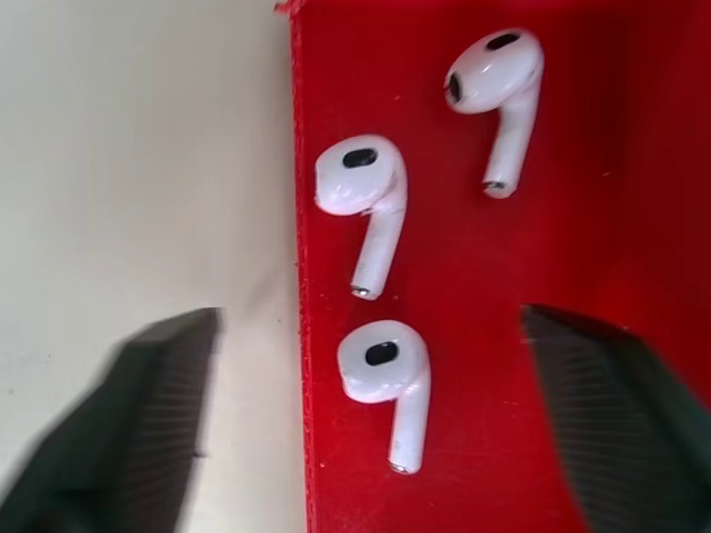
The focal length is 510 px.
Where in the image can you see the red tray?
(666, 205)

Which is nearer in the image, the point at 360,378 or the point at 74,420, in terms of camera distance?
the point at 74,420

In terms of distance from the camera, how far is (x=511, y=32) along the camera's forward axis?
104mm

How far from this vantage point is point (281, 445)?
0.113m

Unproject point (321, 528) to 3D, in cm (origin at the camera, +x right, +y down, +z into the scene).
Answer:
(-0.8, 5.9, 11.2)

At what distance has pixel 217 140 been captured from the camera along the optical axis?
117mm

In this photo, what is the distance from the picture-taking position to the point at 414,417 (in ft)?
0.349

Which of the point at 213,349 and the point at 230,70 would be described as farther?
the point at 230,70

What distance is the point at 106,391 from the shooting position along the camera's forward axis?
0.217 feet

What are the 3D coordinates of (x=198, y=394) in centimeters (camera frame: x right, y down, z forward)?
(-2.7, 2.2, 8.5)

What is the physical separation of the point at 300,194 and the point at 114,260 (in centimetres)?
4.6

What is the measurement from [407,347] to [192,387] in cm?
4.4

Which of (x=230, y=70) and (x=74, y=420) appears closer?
(x=74, y=420)

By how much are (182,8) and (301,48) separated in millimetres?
31

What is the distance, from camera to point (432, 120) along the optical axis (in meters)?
0.115

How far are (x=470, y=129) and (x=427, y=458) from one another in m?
0.075

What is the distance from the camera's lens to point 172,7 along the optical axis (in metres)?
0.116

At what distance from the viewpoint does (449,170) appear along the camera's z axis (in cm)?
11.6
